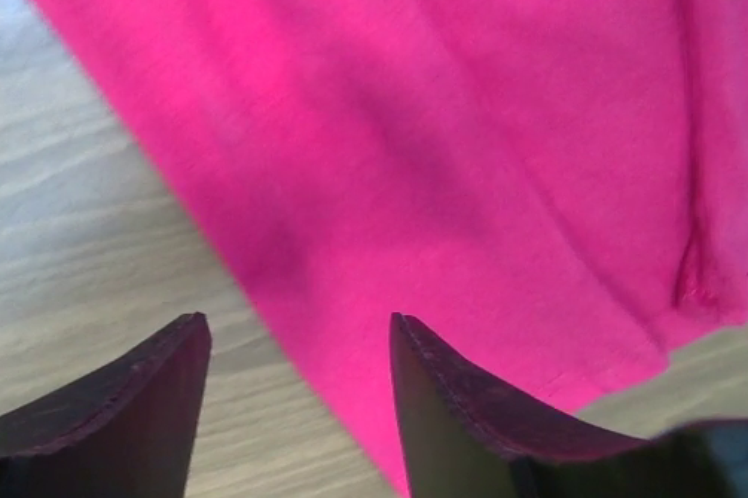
the pink cloth at (497,119) left-right relation to gripper: right
approach-axis distance from the jaw tips to the pink cloth at (497,119): 6.0 centimeters
